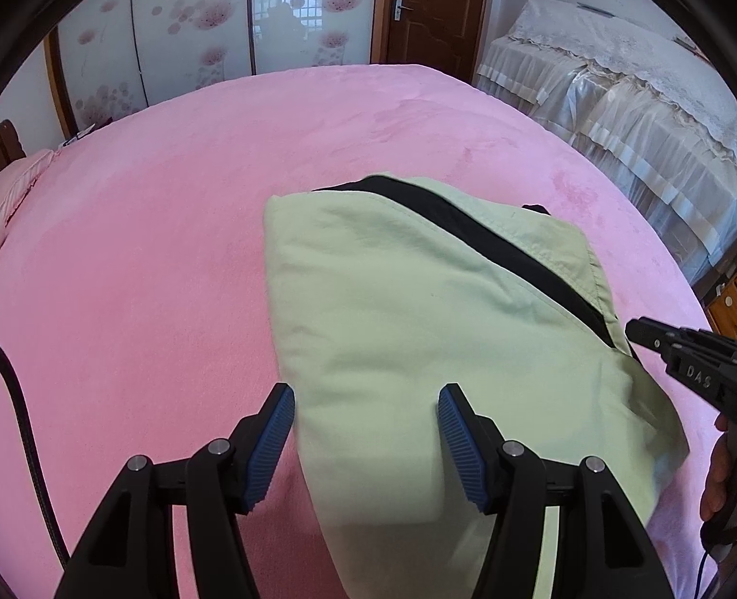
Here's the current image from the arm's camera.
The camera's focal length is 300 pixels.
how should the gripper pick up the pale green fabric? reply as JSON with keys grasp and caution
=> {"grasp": "pinch a free edge of the fabric between the jaws and lift slowly", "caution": "avoid catching the bedding underneath"}
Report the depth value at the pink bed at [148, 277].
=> 23.7cm
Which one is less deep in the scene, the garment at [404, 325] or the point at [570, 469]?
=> the point at [570, 469]
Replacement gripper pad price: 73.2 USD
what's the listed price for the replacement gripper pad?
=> The replacement gripper pad is listed at 73.2 USD.
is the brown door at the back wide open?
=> No, the brown door looks closed.
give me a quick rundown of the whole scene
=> A gripper with two dark jaws is over a bed with a pink cover, where a pale green fabric item with a black stripe is laid out. A hand and a second dark gripper-like tool come in from the right. Behind the bed are floral-patterned panels, a brown door and something draped in white ruffled fabric.
